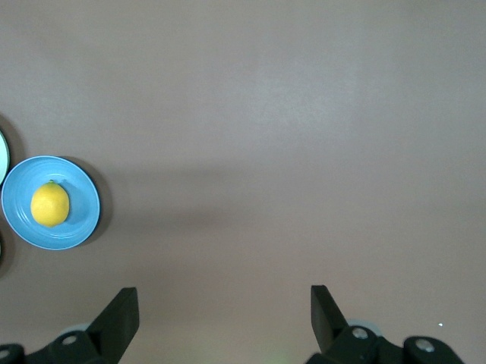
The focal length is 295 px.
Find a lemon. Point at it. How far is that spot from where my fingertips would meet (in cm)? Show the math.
Where the fingertips would meet: at (225, 289), depth ≈ 16.4 cm
Lemon: at (50, 205), depth ≈ 55.7 cm
Ahead = object depth - fingertip depth = 55.7 - 16.4 = 39.3 cm
Right of the fingertips ≈ -36.1 cm
Down from the fingertips ≈ -1.6 cm
Distance = √(ahead² + right² + down²) = √(39.3² + (-36.1)² + (-1.6)²) = 53.4 cm
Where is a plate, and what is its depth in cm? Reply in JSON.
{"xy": [75, 228], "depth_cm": 61.2}
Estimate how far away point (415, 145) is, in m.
0.596
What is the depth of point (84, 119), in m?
0.588
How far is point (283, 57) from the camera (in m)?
0.567
